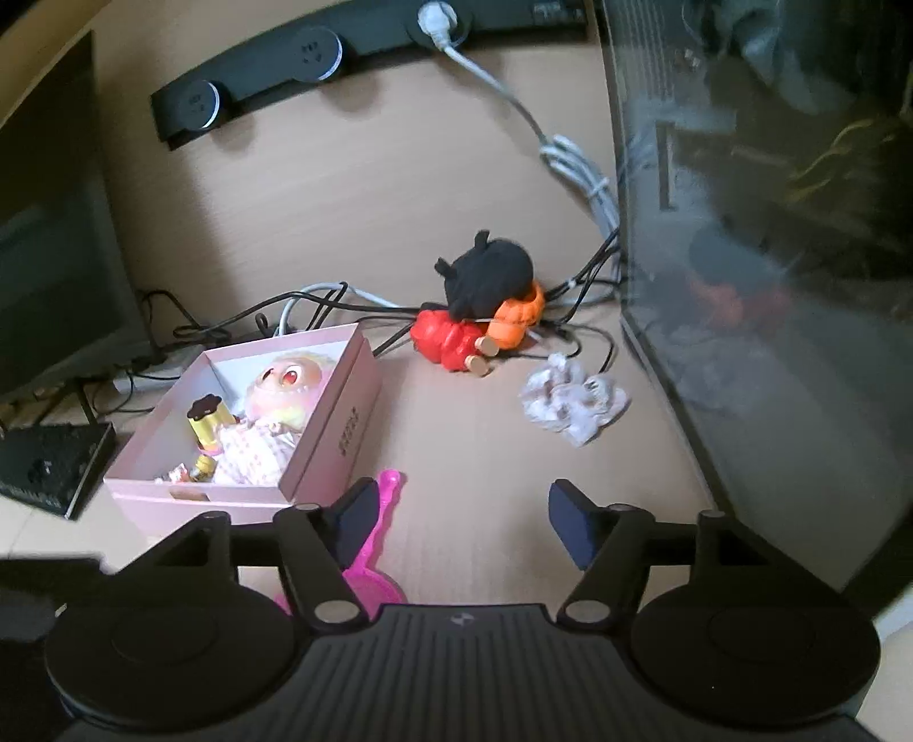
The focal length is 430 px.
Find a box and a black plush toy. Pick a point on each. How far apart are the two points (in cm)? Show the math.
Box: pixel (321, 462), depth ≈ 27.4 cm
Black plush toy: pixel (489, 274), depth ≈ 37.7 cm
Offset across the image ≈ 19.4 cm
Depth offset = 37.7 - 27.4 = 10.3 cm
Straight-line distance = √(offset across the image² + depth offset²) = √(19.4² + 10.3²) = 22.0 cm
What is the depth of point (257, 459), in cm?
28.1
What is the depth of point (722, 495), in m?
0.202
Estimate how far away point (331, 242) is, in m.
0.453
